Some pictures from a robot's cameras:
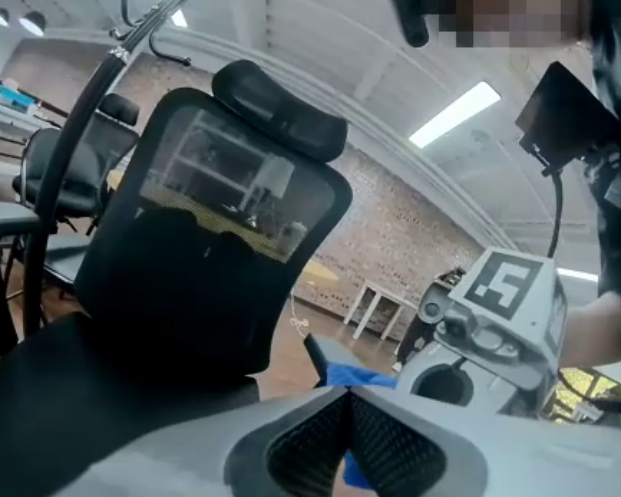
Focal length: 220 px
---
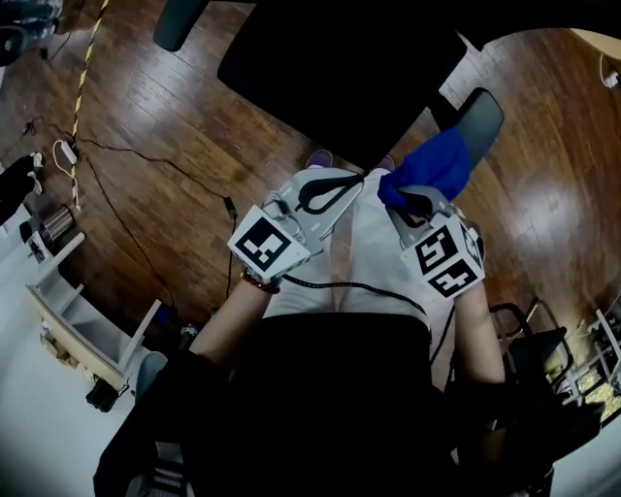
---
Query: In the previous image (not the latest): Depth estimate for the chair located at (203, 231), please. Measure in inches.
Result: 18.0 inches.
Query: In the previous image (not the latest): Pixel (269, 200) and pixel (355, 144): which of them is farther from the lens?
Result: Pixel (355, 144).
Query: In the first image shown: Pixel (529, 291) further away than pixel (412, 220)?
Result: No.
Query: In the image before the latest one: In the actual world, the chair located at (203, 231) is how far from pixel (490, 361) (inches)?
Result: 20.2 inches.
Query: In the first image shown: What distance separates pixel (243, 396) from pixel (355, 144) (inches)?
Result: 121.3 inches.
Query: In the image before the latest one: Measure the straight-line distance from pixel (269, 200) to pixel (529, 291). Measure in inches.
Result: 19.4 inches.
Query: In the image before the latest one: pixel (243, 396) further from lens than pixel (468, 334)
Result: Yes.
